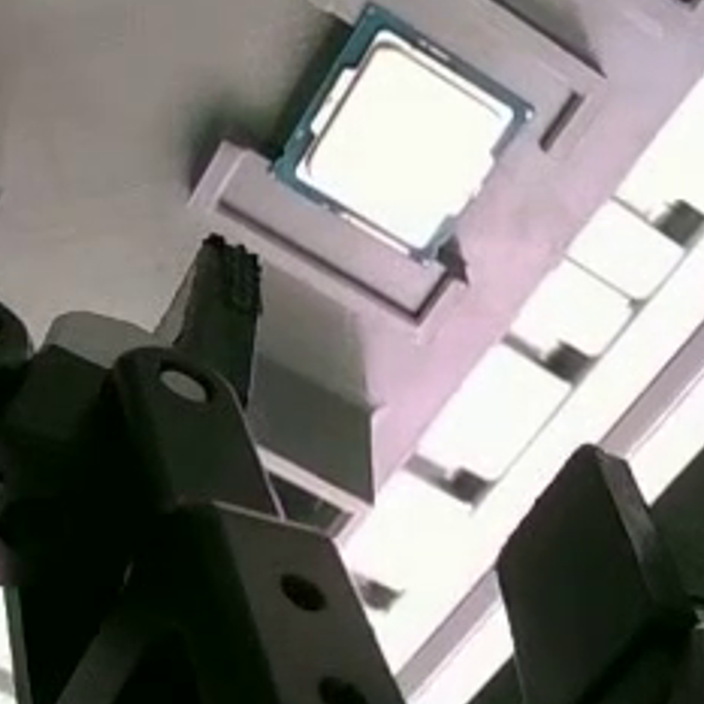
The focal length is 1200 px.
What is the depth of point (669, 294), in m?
0.269
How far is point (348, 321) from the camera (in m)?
0.266
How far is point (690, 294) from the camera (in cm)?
26.9
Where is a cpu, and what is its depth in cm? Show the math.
Location: (400, 134)
Edge pixels: (348, 215), (449, 57)
Apparent size = sqrt((449 - 348)^2 + (215 - 57)^2) = 188 px
Physical size: about 3.5 cm
Depth = focal length * physical size / apparent size = 1200 * 3.5 / 188 = 22.3 cm
